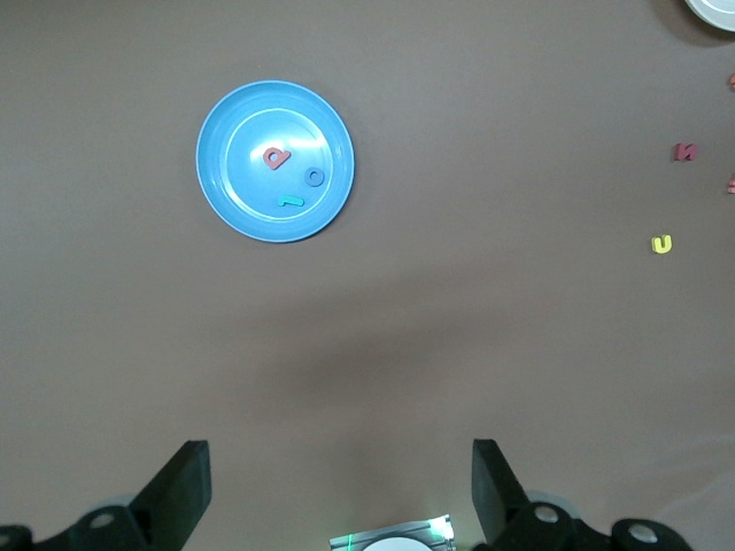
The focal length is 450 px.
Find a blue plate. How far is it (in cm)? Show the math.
Pixel: (273, 146)
Opposite edges: (275, 80), (275, 241)
Apparent size = 241 - 80 = 161 px
Real size ~ 19.9 cm
Depth = focal length * real size / apparent size = 450 * 19.9 / 161 = 55.6 cm
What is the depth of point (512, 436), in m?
0.68
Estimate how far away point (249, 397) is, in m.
0.64
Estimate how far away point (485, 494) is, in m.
0.13
